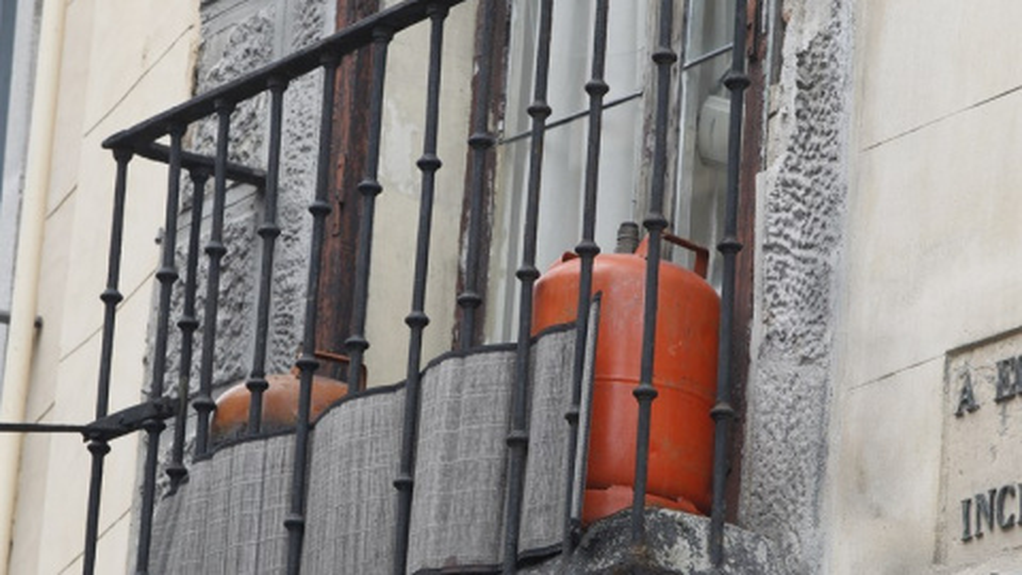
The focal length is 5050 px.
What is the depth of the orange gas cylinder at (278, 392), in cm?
997.0
